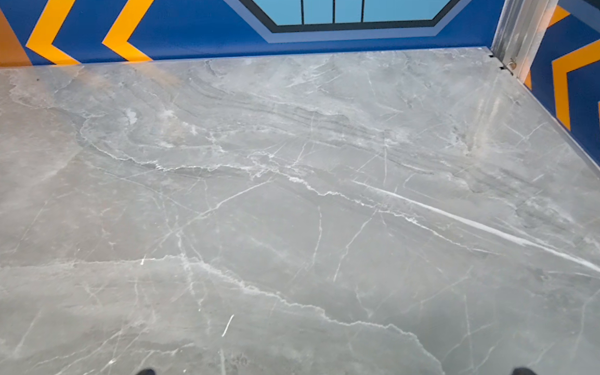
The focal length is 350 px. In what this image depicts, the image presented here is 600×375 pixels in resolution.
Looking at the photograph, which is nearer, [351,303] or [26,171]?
[351,303]

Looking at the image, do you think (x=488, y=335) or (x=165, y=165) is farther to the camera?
(x=165, y=165)

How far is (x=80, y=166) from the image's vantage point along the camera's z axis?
28.9 centimetres

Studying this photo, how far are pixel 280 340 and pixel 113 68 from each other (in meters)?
0.34

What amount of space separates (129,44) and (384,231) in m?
0.38

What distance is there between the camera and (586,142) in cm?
34.1

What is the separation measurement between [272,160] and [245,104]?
0.08 metres

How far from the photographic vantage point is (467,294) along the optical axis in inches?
7.69

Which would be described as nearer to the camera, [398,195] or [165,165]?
[398,195]

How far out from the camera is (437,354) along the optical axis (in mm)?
175

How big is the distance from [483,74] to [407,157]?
0.17 metres

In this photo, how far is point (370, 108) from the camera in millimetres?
325

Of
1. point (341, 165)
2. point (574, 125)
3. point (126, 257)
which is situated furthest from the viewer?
point (574, 125)

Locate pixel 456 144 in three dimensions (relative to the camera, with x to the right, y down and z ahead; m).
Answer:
(0.134, -0.035, 0.285)

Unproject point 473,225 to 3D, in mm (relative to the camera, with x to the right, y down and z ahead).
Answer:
(119, 24, 227)

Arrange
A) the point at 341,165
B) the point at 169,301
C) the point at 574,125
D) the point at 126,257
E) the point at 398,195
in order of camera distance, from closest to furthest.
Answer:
the point at 169,301 → the point at 126,257 → the point at 398,195 → the point at 341,165 → the point at 574,125

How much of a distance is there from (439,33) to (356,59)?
13.4cm

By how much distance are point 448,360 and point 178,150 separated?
241 millimetres

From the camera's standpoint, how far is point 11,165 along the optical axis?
0.29 meters

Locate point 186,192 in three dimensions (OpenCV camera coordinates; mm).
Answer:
(-81, 3, 263)

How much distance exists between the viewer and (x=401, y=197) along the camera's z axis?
24.8 cm

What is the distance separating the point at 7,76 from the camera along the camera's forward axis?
1.274ft

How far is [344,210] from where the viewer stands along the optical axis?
0.24m
